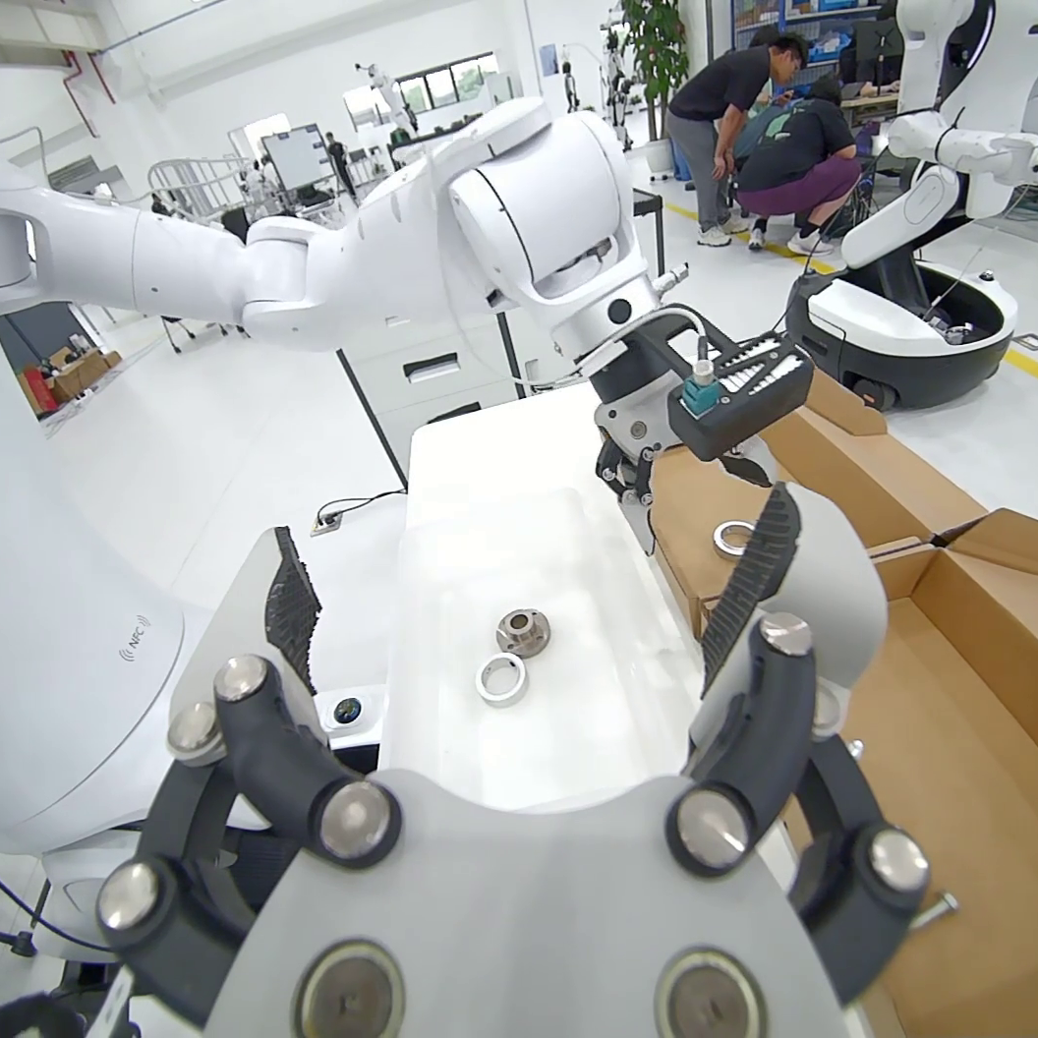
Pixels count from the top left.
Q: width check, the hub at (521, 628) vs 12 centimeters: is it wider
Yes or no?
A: No.
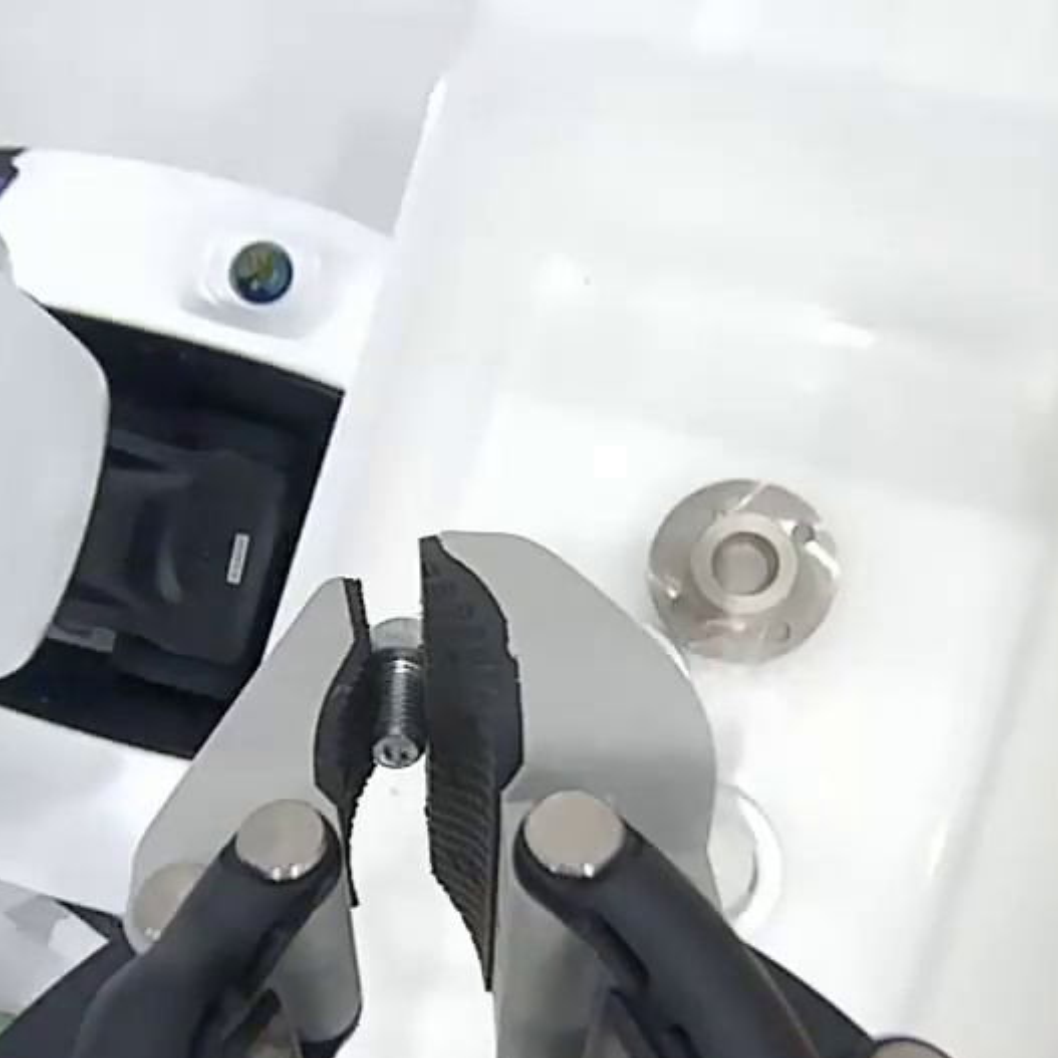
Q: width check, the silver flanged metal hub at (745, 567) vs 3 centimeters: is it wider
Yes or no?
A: Yes.
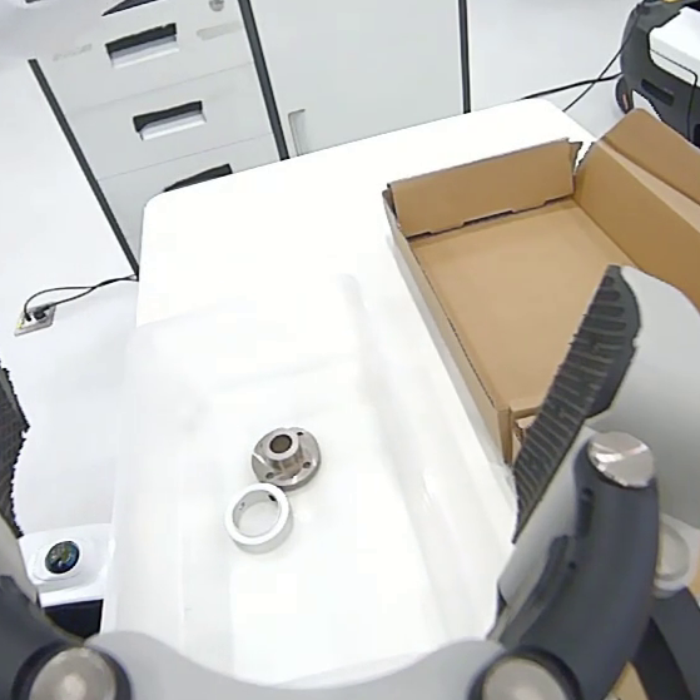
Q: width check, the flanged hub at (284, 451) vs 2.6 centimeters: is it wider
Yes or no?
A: Yes.
